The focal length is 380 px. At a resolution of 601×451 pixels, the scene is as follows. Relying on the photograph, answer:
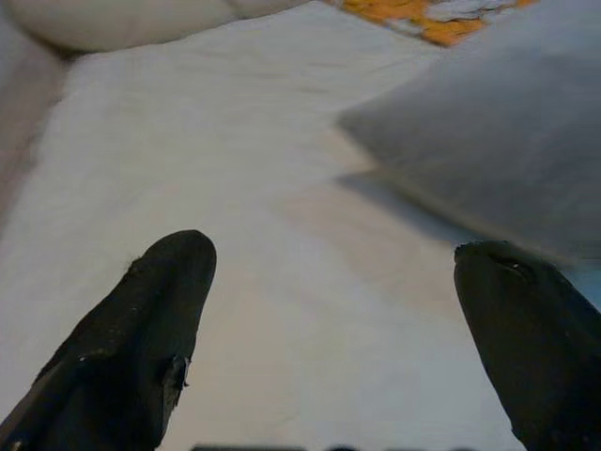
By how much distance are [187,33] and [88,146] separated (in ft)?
1.746

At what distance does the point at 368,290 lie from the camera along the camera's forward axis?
0.326 m

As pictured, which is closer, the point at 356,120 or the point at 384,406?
the point at 384,406

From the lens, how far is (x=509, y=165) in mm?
284

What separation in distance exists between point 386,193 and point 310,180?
0.090 metres

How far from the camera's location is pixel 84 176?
1.675ft

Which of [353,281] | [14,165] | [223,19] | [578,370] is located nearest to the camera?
[578,370]

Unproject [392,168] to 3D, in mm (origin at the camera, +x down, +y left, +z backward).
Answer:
(-54, -83, -354)

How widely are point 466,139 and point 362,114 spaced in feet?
0.343

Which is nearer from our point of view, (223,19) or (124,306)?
(124,306)

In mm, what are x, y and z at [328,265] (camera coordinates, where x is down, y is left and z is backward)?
(35, -23, -350)

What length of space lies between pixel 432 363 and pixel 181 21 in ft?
3.268

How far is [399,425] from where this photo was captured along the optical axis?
0.252m

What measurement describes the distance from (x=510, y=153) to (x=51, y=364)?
307 mm

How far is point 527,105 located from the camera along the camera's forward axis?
288 mm

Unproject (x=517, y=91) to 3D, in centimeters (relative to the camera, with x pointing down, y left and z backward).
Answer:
(-10.6, -16.7, -29.5)

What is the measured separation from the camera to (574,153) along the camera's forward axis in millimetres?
267

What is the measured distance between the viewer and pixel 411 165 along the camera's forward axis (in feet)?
1.104

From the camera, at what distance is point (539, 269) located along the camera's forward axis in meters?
0.077

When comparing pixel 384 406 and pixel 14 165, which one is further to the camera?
pixel 14 165

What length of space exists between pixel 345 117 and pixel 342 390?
0.250m

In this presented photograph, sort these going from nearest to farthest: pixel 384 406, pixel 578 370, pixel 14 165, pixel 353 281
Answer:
pixel 578 370 < pixel 384 406 < pixel 353 281 < pixel 14 165

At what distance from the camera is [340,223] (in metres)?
0.392
